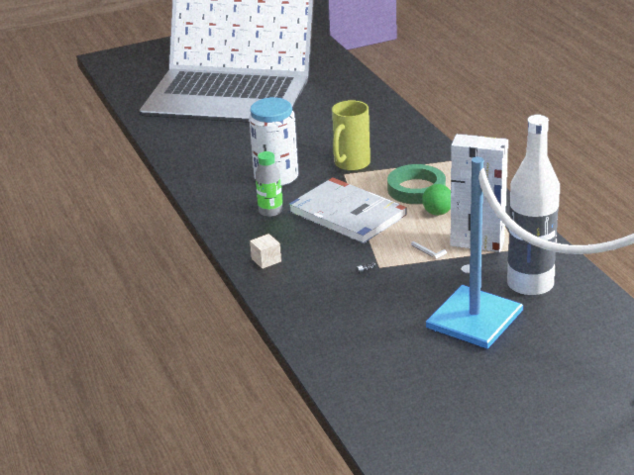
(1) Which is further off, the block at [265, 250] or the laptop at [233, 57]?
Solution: The laptop.
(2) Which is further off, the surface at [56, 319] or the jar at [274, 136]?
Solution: The surface at [56, 319].
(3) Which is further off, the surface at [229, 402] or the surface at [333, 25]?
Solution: The surface at [333, 25].
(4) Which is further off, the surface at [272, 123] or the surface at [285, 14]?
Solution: The surface at [285, 14].
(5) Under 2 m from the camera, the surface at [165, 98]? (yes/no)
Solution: No.
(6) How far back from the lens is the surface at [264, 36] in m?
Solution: 2.84 m.
